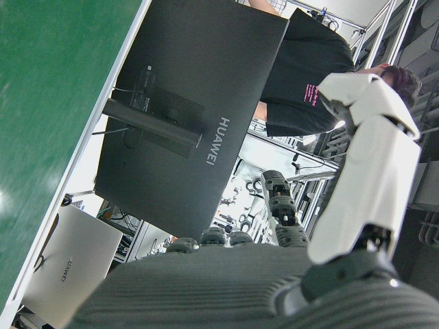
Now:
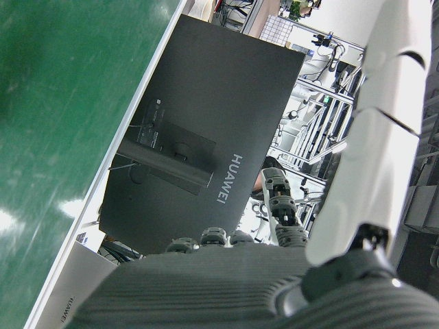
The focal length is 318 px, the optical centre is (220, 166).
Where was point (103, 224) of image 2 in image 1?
[98, 191]
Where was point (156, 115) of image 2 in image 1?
[147, 81]
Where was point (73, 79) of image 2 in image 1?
[70, 18]
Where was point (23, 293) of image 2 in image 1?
[31, 211]
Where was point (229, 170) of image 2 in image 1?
[217, 133]
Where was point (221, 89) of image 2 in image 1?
[209, 54]
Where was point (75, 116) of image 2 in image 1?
[72, 54]
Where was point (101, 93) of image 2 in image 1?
[94, 36]
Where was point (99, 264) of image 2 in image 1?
[98, 227]
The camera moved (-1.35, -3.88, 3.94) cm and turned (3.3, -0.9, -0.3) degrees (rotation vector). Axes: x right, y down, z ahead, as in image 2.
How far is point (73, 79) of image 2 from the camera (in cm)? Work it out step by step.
Same point in image 1: (70, 18)
Lens distortion: small
With the camera's turn undone = (70, 18) rotated by (-3.3, 0.9, 0.3) degrees = (80, 40)
Parallax in y = 40 − 79 = -39 px
Pixels from centre = 40 − 166 = -126 px
Depth = (focal length × move down − pixels from centre × move ahead) / parallax = (318 × (-3.88) − (-126) × 3.94) / (-39) = (-1233.84 − (-496.44)) / (-39) = -737.4 / (-39) = 18.9 cm
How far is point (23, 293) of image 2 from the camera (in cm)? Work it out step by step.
Same point in image 1: (31, 211)
Lens distortion: small
With the camera's turn undone = (31, 211) rotated by (-3.3, 0.9, 0.3) degrees = (36, 228)
Parallax in y = 228 − 293 = -65 px
Pixels from centre = 228 − 166 = 62 px
Depth = (focal length × move down − pixels from centre × move ahead) / parallax = (318 × (-3.88) − 62 × 3.94) / (-65) = (-1233.84 − 244.28) / (-65) = -1478.12 / (-65) = 22.7 cm
